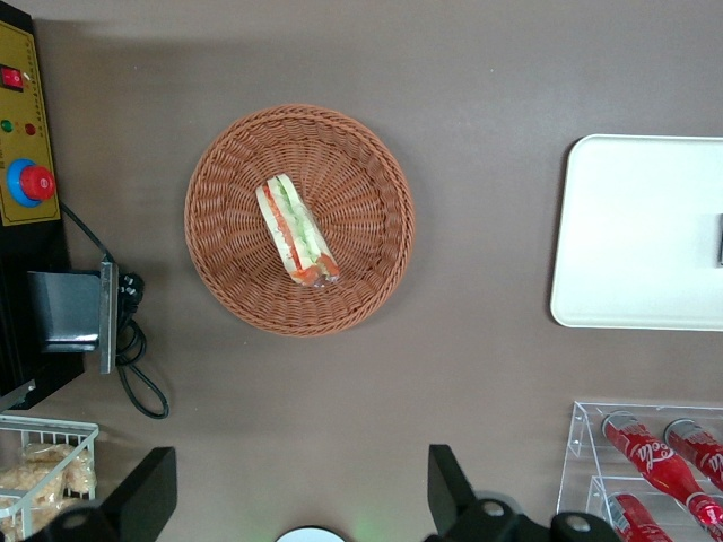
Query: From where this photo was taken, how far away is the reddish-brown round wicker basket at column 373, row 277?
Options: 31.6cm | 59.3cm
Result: 59.3cm
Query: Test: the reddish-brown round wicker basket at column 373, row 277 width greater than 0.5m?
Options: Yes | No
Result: No
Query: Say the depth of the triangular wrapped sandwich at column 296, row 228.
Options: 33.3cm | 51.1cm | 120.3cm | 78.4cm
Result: 51.1cm
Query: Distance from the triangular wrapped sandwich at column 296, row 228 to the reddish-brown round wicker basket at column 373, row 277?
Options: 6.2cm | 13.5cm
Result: 13.5cm
